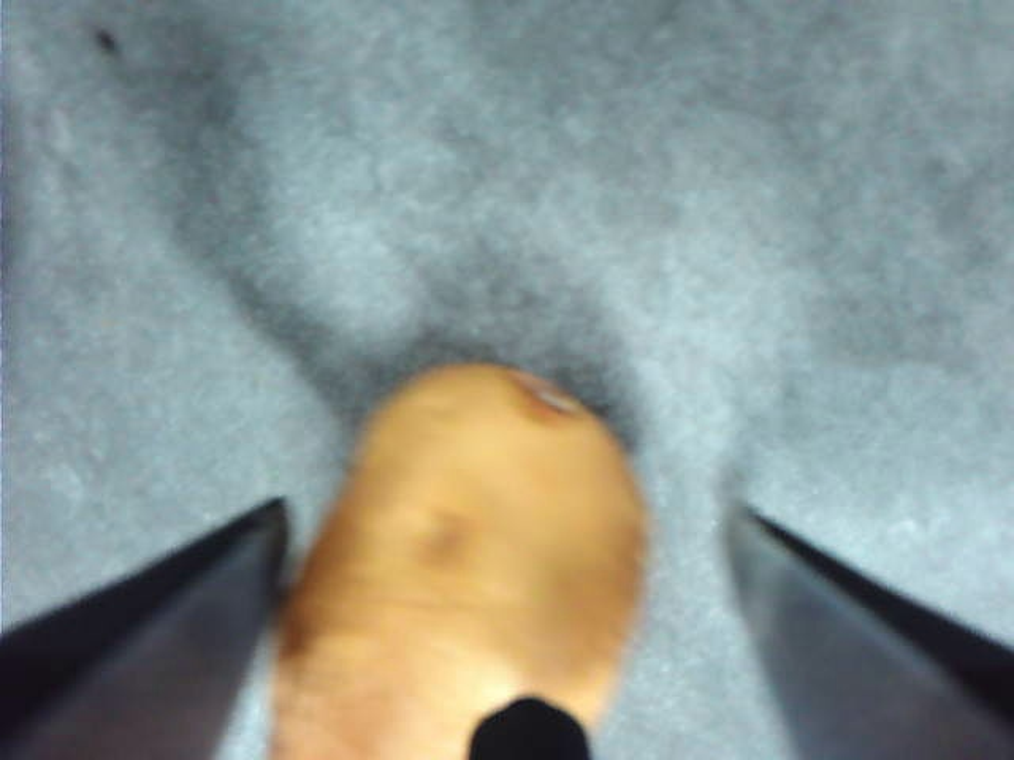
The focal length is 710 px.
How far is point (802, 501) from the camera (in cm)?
13.9
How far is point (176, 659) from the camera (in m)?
0.091
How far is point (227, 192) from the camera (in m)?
0.138
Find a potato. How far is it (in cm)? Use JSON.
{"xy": [466, 553], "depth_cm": 10.4}
